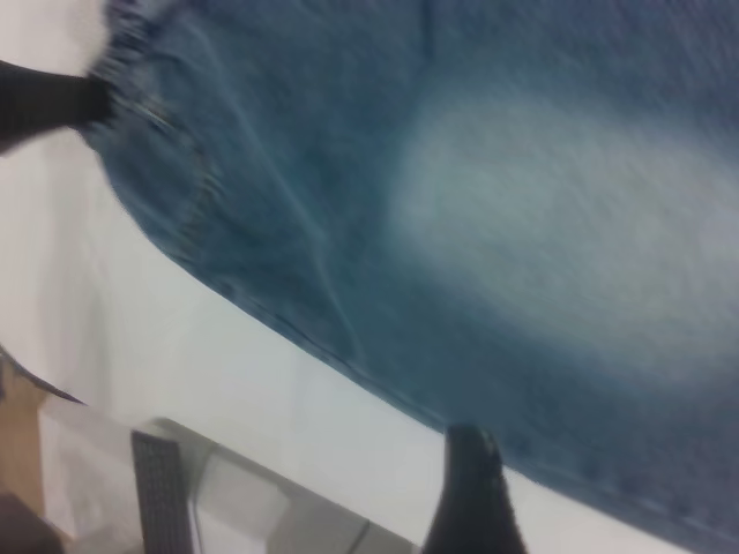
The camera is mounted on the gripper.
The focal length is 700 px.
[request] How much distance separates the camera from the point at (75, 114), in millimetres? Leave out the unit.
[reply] 331
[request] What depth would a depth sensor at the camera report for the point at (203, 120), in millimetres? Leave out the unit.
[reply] 330
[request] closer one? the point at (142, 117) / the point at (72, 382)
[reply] point at (142, 117)
